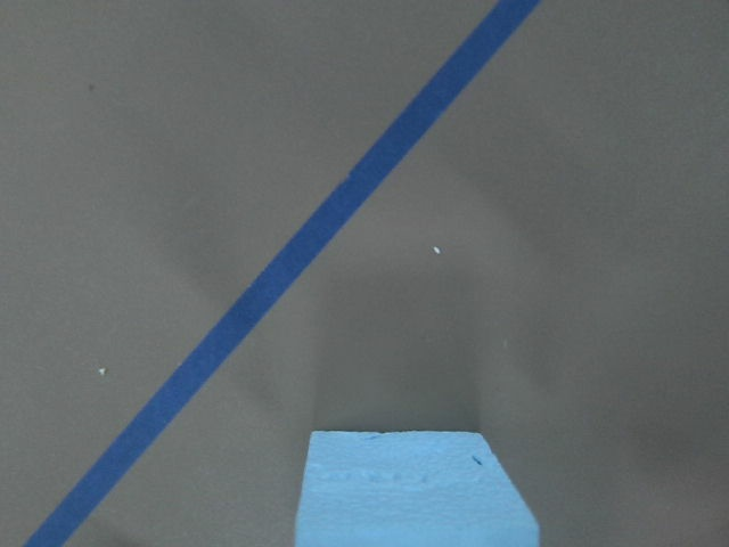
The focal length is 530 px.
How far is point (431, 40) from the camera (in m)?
0.17
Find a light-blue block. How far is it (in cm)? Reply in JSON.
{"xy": [411, 489], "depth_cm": 13.9}
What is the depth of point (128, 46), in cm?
16.0
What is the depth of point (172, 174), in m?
0.17
